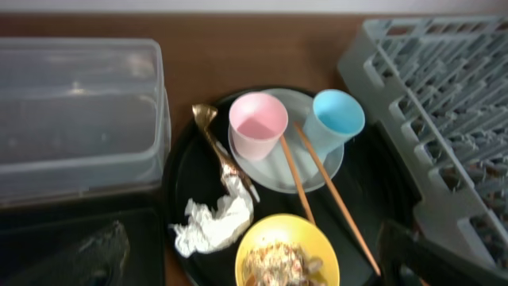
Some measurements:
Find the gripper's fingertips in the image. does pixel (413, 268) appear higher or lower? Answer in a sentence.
Pixel (413, 268) is lower in the image.

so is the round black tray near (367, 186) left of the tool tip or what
no

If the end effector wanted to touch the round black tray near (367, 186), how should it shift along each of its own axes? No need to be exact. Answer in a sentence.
The TCP reaches the round black tray near (367, 186) after a tool-frame translation of 0.18m right, 0.17m down and 0.27m forward.

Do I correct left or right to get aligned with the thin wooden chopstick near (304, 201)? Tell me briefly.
Right, no doubt.

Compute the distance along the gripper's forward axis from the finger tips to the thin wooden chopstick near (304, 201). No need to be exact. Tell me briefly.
0.22m or so.

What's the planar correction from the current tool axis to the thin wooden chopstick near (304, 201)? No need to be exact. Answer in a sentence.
It's 0.07m right and 0.16m down in the gripper's frame.

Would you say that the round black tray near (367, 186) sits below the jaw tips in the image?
No.

